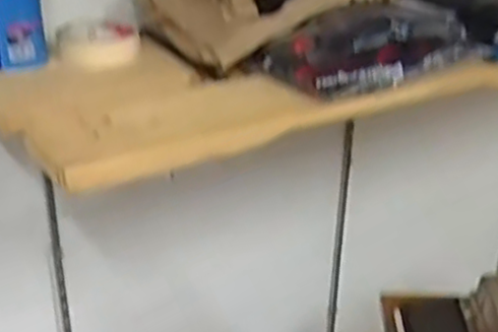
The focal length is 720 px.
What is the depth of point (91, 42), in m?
0.750
